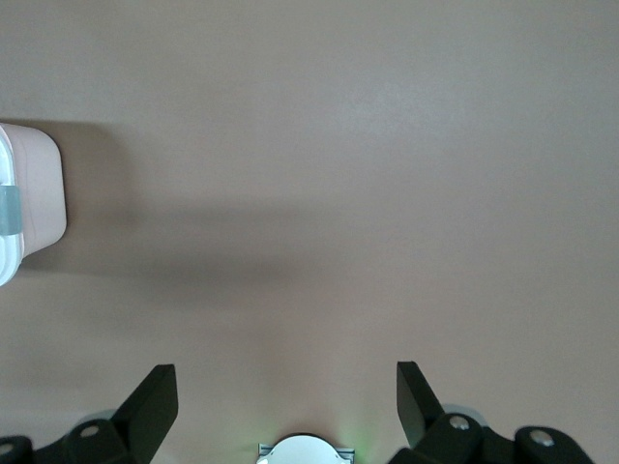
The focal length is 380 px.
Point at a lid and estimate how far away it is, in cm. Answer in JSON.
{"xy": [10, 192], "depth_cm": 49.0}
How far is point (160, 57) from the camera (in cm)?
58.2
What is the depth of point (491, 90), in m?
0.572
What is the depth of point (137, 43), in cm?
57.9
